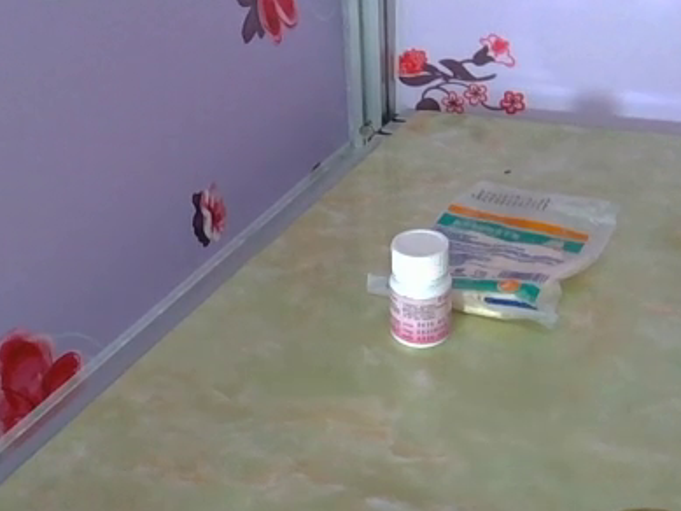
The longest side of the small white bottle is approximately 2 inches.
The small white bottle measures 1 inch across.
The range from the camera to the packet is 15 inches.
